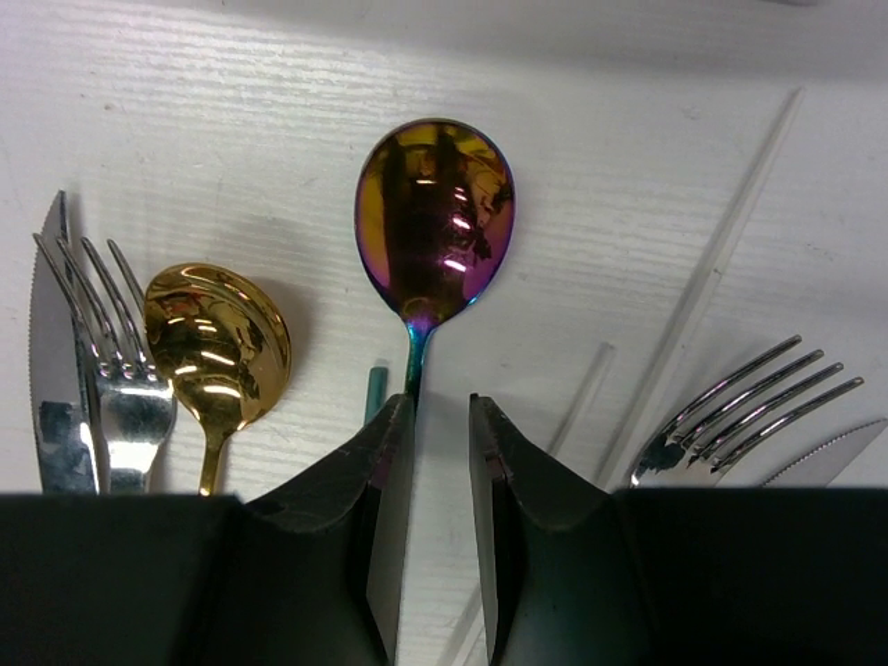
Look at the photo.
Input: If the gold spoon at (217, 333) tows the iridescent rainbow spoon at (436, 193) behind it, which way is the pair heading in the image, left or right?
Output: left
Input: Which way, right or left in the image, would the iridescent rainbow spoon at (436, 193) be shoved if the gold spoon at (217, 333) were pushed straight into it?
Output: right
